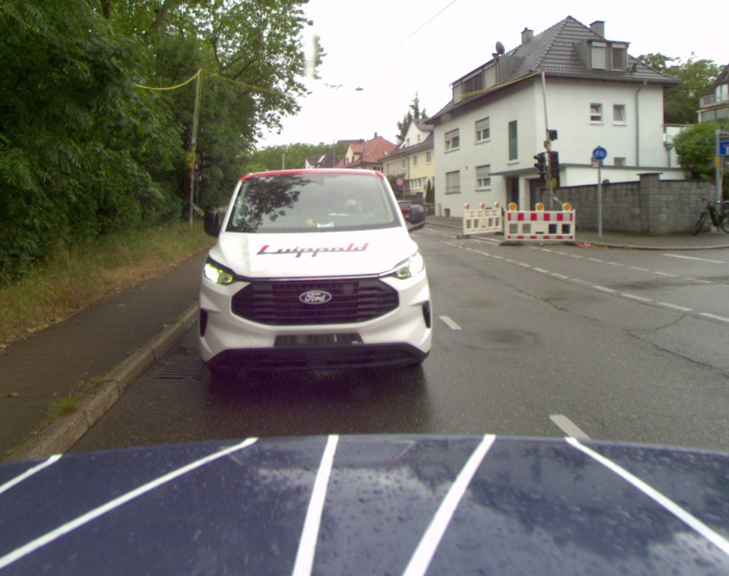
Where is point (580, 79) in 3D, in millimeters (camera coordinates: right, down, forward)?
(11054, -10689, 23013)

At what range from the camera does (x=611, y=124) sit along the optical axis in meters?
24.5

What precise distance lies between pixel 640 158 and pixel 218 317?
2791 centimetres

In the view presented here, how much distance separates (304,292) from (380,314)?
22.9 inches

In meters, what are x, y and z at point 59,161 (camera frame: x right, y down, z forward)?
(-4.25, -1.72, 5.95)

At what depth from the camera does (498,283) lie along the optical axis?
9.25 metres

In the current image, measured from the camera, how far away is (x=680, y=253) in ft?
41.0

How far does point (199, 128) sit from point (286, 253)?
14.3 m

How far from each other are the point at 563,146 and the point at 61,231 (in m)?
23.2

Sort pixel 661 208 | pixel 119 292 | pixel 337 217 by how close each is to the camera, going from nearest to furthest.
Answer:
pixel 337 217 < pixel 119 292 < pixel 661 208

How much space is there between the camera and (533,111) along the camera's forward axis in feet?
77.1

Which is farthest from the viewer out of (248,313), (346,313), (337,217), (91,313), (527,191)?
(527,191)

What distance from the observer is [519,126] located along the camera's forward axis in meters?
24.7

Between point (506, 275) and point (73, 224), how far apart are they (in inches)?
355

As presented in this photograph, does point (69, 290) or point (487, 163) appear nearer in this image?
point (69, 290)

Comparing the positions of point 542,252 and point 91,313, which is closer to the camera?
point 91,313

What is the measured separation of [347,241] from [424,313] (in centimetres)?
97

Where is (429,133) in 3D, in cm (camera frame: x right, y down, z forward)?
(752, -1798, 5241)

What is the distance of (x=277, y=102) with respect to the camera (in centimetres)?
2409

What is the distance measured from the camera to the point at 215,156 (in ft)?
55.3

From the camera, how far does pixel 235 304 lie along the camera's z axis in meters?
3.47

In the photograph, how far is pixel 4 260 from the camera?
690cm

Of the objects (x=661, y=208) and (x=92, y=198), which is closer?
(x=92, y=198)
